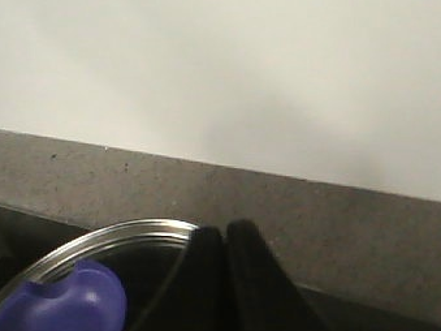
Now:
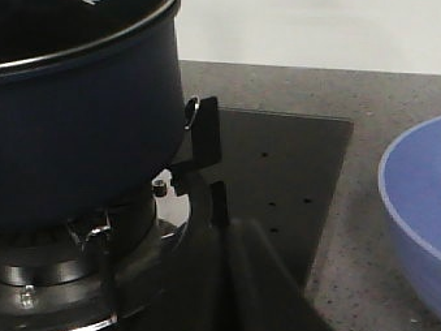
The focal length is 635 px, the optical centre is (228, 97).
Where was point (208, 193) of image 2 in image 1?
out of view
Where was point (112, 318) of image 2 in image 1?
out of view
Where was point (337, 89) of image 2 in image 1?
out of view
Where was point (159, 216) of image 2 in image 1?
out of view
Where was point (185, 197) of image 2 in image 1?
out of view
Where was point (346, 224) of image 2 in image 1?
out of view
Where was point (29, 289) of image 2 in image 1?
out of view
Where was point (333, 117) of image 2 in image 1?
out of view
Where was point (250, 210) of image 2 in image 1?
out of view
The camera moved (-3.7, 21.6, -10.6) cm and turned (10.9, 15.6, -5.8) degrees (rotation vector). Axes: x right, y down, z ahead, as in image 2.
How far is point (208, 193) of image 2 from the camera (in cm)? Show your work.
In image 1: out of view, so can't triangulate
Depth by eye: about 40.3 cm
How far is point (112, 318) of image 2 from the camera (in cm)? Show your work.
In image 1: out of view, so can't triangulate
Depth by eye: about 32.2 cm
